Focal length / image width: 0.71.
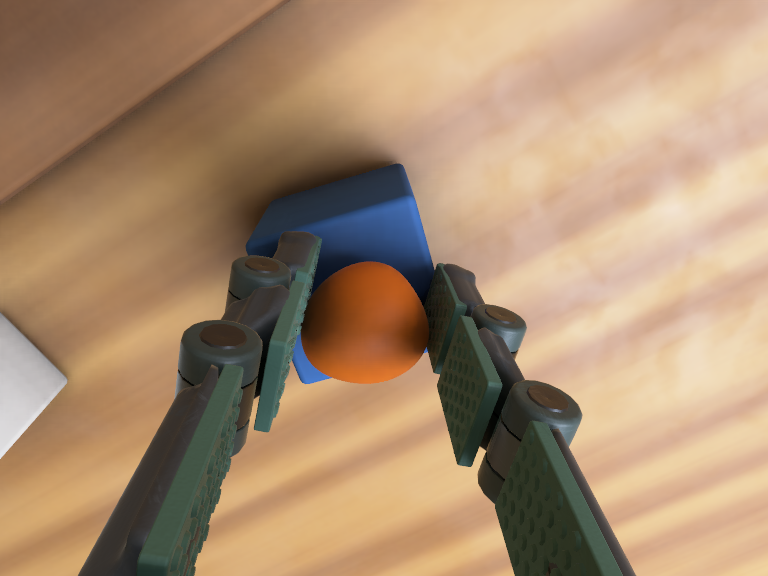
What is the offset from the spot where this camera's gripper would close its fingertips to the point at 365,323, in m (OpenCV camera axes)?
(-0.002, 0.004, -0.014)

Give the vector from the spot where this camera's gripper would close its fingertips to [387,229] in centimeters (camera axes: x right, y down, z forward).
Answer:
(0.5, -2.6, 1.3)

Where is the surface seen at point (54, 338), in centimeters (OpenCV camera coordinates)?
(-15.6, 2.4, 26.0)

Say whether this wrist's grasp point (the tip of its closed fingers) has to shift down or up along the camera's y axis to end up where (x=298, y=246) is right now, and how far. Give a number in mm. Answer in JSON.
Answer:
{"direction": "up", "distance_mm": 19}

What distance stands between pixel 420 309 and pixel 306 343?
0.04 meters

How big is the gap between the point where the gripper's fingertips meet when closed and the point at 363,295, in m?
0.01

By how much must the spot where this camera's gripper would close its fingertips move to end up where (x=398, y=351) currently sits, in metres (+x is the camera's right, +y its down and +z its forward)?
(0.008, 0.012, -0.010)

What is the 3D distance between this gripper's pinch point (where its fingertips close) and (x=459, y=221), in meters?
0.09

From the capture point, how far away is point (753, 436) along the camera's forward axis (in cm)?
29.9

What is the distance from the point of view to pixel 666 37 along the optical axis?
0.22 metres

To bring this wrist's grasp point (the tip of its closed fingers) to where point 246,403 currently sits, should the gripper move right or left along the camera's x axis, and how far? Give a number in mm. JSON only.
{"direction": "left", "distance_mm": 25}

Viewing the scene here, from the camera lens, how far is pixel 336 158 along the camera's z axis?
23.1cm

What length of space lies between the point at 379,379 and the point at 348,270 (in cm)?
3.5

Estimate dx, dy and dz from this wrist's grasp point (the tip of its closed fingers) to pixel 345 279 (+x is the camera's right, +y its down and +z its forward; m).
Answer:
(-0.008, -0.009, -0.004)

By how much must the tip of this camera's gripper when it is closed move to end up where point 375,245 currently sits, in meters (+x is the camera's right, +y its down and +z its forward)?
(0.000, -0.021, 0.015)

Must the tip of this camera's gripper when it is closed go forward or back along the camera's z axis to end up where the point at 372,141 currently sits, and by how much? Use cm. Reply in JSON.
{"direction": "forward", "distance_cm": 5.8}

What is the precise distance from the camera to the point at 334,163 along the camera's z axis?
0.760 ft

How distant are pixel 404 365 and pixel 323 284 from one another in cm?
3.6

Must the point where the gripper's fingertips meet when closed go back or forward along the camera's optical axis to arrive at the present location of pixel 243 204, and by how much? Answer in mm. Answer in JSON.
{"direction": "forward", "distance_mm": 67}

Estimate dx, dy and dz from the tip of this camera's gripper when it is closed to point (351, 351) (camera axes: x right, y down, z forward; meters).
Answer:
(-0.006, 0.012, -0.014)
